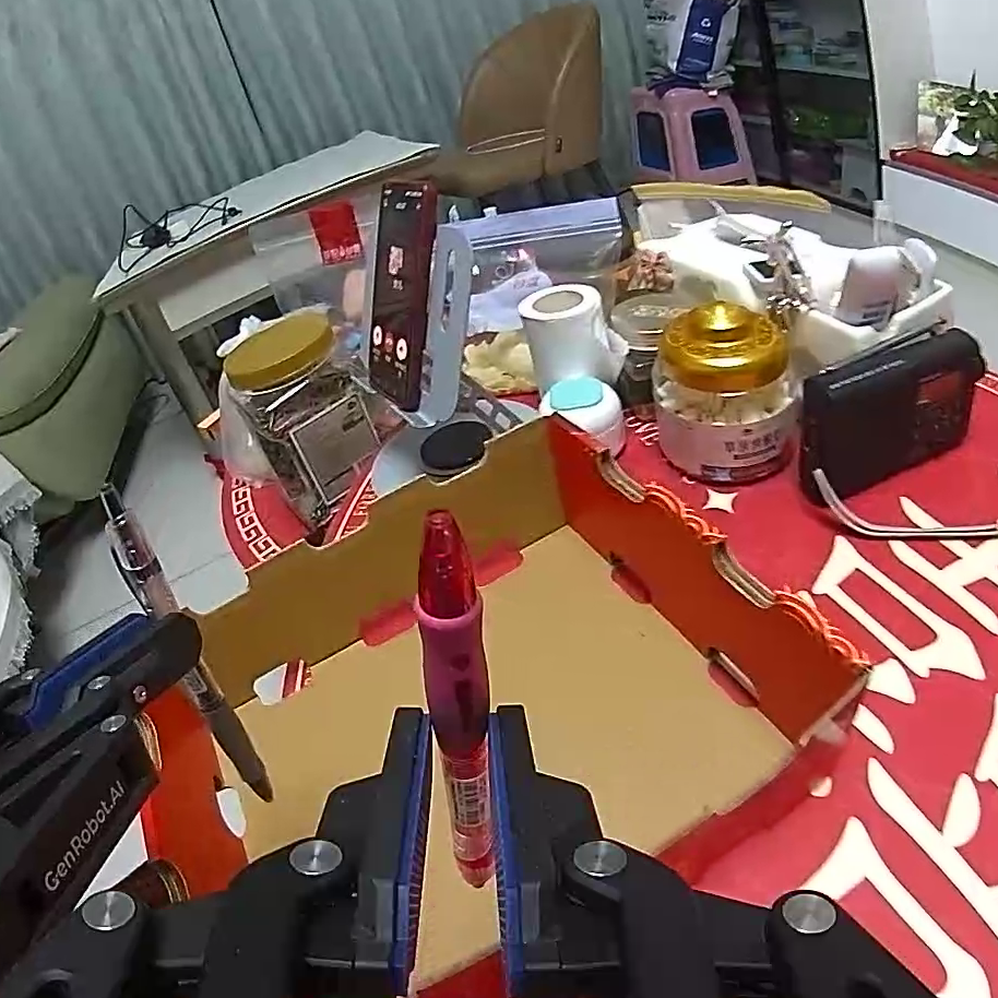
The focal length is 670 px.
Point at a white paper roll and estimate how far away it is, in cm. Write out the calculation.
Position in the image: (565, 317)
Edges: (528, 347), (607, 328)
Apparent size = √((607 − 528)² + (347 − 328)²) = 81 px
Physical size ≈ 6.1 cm
Depth = focal length × physical size / apparent size = 670 × 6.1 / 81 = 50.5 cm
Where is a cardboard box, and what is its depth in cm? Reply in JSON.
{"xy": [674, 705], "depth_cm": 33.1}
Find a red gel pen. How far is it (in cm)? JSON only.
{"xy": [450, 613], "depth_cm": 9.7}
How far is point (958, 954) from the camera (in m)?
0.193
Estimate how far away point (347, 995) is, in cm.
6.4
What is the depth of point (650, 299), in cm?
50.2
